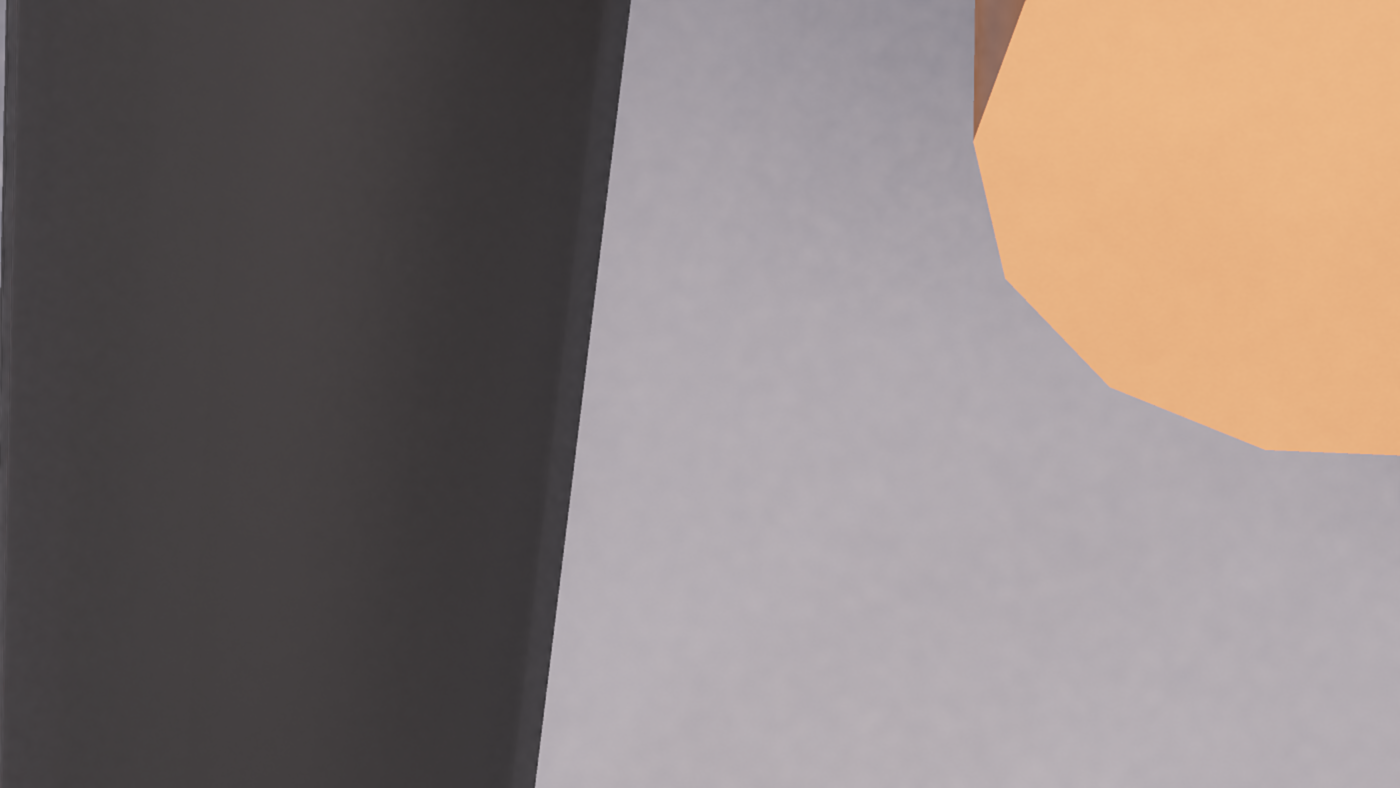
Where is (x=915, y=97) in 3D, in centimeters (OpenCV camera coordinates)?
(5.4, -7.4, 136.1)

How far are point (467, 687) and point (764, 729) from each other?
0.435 m

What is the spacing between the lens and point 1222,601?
4.054ft

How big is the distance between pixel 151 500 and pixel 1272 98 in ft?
0.533

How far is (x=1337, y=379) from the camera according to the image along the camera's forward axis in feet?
2.368

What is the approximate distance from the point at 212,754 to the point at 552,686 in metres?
0.447

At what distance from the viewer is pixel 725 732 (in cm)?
120.2

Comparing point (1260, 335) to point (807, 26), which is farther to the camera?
point (807, 26)

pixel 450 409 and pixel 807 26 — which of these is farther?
pixel 807 26

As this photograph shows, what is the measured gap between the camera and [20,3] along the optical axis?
0.703m

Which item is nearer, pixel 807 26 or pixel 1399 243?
pixel 1399 243

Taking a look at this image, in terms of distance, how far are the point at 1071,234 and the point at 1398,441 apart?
0.189ft

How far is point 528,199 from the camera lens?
711 mm

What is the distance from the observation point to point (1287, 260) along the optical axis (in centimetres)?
70.8

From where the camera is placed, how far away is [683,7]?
138.5 centimetres

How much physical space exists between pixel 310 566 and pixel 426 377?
3.6cm

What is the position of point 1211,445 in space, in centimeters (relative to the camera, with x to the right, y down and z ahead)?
(11.9, 1.2, 127.3)

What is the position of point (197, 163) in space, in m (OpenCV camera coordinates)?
(-0.064, -0.029, 0.692)

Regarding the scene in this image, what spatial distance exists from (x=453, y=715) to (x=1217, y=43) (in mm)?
162

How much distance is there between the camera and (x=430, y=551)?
745 mm

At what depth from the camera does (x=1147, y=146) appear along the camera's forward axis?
0.696 m
